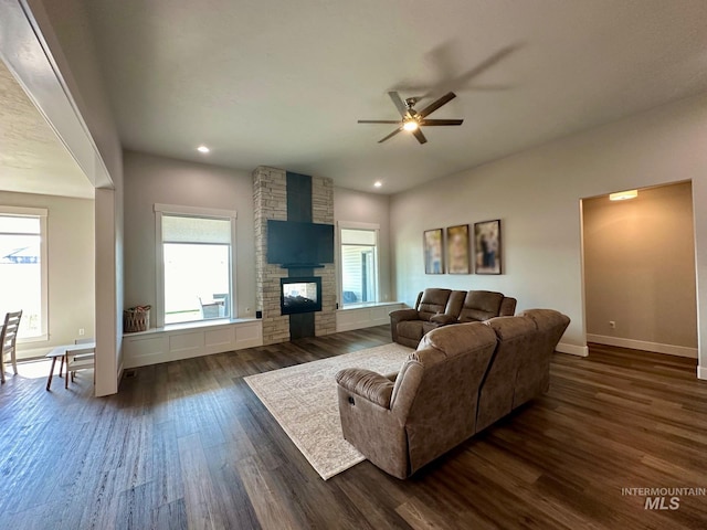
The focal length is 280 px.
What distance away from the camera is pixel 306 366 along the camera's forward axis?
422cm

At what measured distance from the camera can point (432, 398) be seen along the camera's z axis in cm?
184

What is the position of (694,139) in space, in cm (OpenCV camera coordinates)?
(421, -155, 346)

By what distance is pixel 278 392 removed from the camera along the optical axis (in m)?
3.32

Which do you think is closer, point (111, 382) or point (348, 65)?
point (348, 65)

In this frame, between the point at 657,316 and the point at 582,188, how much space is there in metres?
2.41

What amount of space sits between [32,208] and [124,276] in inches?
101

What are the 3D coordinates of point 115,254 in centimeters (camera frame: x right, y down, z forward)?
(-296, -13, 348)

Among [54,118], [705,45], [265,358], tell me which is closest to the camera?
[54,118]

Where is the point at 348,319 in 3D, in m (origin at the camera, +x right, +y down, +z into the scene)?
(-0.12, 1.31, 6.71)

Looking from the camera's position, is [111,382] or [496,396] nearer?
[496,396]

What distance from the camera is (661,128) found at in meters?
3.69

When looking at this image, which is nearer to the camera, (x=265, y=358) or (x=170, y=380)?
(x=170, y=380)

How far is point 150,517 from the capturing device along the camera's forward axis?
5.42ft

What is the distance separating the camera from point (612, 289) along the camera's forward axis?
4.99 metres

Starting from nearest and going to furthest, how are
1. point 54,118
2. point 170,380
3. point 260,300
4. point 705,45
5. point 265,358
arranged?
point 54,118
point 705,45
point 170,380
point 265,358
point 260,300

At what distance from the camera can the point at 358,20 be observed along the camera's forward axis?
229cm

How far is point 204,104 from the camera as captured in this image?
3.42 meters

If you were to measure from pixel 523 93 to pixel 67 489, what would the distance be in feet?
18.0

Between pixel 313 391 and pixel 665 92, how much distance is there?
5.55m

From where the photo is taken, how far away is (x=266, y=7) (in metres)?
2.16

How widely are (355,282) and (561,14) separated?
19.5 ft

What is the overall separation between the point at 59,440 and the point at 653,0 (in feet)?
19.9
